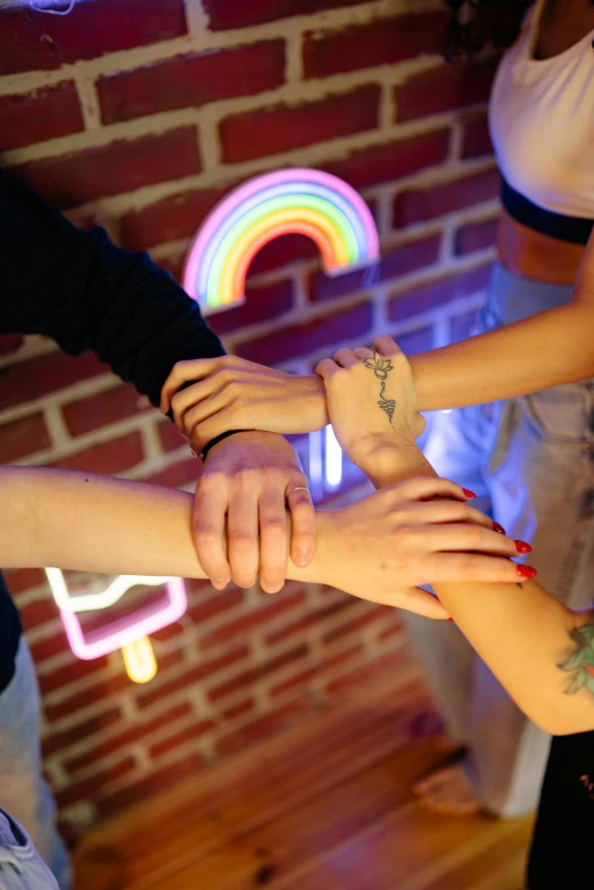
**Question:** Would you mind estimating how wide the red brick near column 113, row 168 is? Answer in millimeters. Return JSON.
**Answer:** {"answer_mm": 215}

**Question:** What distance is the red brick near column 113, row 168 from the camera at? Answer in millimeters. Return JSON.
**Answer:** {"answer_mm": 1176}

